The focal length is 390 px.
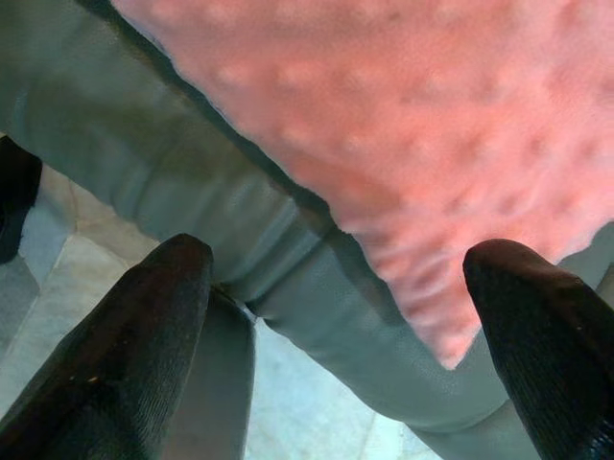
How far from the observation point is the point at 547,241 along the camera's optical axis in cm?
14.7

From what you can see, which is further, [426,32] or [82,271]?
[82,271]

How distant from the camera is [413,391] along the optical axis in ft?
0.741

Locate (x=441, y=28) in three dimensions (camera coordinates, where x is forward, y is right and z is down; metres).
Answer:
(0.095, 0.033, -0.048)

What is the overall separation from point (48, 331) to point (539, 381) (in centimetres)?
76.8

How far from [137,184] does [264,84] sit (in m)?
0.095

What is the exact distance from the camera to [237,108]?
0.468 ft

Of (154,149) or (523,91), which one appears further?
(154,149)

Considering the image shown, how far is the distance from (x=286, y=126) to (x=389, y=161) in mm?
37

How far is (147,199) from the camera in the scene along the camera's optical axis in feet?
0.617

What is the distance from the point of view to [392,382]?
0.224 metres

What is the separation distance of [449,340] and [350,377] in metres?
0.077

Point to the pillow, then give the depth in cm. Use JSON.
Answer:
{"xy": [404, 126], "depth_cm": 11.1}

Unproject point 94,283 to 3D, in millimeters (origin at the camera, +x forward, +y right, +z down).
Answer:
(652, -358, 95)

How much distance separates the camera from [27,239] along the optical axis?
0.637 meters

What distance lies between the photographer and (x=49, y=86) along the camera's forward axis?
16.6 cm

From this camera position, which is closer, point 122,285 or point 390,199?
point 122,285

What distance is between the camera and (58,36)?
0.520 ft
